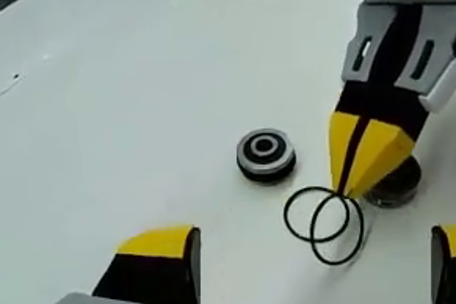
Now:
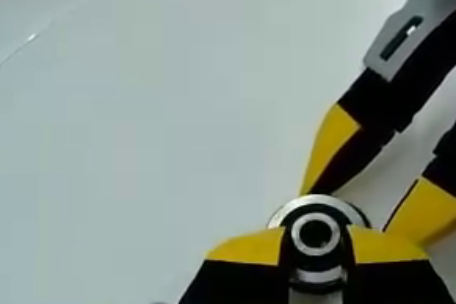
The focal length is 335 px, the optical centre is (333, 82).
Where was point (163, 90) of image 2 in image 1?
[181, 78]
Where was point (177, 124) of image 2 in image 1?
[190, 99]
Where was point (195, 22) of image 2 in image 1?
[202, 35]
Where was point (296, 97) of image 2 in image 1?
[269, 83]
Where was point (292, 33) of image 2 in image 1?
[271, 43]
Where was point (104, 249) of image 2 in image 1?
[137, 170]
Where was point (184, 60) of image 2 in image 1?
[195, 60]
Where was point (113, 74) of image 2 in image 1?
[143, 69]
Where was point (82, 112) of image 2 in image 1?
[121, 92]
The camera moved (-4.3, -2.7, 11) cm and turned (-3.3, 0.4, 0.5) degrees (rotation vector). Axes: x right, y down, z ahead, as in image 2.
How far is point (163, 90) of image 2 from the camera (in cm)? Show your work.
In image 1: (181, 78)
Lens distortion: too large to triangulate
Estimated depth: about 22.4 cm
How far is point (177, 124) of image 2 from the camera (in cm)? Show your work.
In image 1: (190, 99)
Lens distortion: too large to triangulate
Estimated depth: about 19.7 cm
